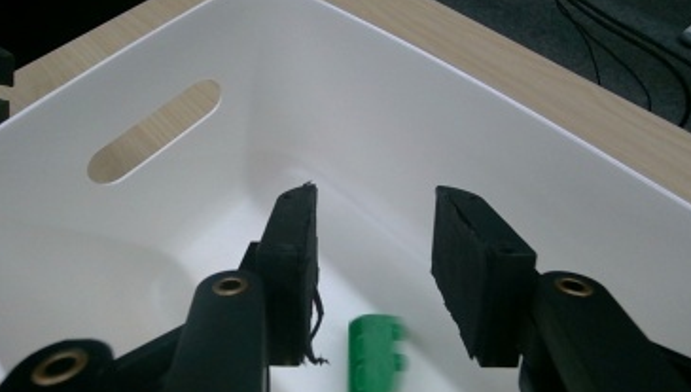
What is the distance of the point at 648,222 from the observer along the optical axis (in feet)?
0.495

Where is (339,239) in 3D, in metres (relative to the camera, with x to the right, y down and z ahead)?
(-0.004, 0.030, 0.289)

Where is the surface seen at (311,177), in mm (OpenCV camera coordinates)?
(-26, -14, 311)

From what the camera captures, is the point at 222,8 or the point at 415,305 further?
the point at 415,305

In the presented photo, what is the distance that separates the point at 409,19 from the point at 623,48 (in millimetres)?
1255

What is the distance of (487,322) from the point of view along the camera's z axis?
3.02 inches

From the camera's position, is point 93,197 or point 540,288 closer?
point 540,288

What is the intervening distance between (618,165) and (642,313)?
0.070 m

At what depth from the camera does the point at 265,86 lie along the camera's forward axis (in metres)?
0.253

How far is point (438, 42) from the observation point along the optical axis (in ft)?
1.305

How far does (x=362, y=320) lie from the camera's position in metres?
0.251

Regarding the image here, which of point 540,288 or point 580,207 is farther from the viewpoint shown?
point 580,207

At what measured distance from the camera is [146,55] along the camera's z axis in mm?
190

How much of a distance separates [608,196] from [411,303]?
14.2 cm

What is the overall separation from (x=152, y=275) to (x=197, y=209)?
2.04 inches

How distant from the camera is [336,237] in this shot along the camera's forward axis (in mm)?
290

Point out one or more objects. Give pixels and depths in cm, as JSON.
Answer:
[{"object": "green brick", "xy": [373, 360], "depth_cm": 23.9}]

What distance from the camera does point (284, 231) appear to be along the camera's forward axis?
79mm
